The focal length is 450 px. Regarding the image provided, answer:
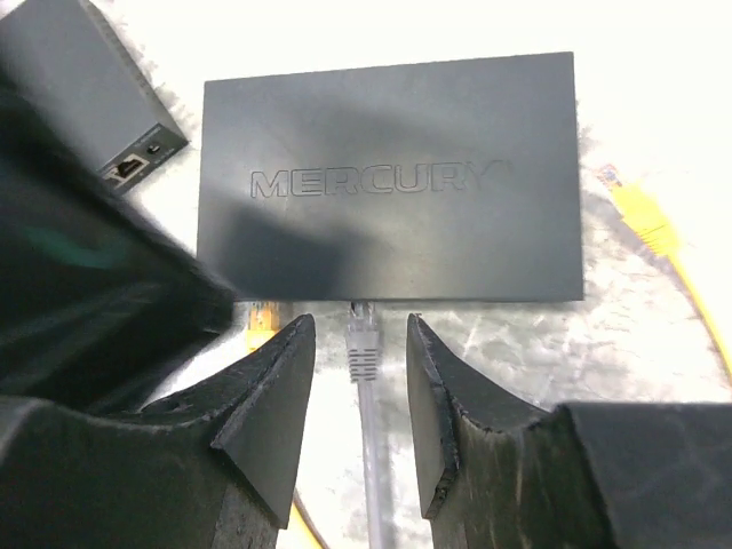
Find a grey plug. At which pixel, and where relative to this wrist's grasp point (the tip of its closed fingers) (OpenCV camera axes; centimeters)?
(363, 336), offset (0.1, 0.8, 3.7)

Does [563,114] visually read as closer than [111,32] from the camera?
Yes

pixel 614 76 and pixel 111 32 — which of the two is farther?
pixel 111 32

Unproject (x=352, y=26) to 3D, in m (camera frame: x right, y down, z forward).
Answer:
(-0.011, -0.120, 0.219)

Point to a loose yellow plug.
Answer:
(635, 211)

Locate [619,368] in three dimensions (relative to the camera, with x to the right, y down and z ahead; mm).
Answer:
(102, 41, 187)

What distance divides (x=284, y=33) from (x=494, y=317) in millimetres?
173

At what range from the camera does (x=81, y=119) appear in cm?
21.0

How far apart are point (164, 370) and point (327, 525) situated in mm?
136

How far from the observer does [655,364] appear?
0.607 feet

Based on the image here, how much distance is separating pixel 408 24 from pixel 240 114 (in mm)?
92

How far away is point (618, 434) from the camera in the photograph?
0.033 meters

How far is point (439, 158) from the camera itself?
182 mm

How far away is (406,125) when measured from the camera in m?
0.185

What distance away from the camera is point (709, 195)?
18.8 centimetres

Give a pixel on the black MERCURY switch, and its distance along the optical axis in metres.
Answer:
(389, 176), 0.184 metres

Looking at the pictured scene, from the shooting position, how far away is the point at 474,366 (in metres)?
0.196

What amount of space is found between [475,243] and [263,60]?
143mm

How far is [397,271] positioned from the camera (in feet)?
0.591

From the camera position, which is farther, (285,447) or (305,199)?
(305,199)
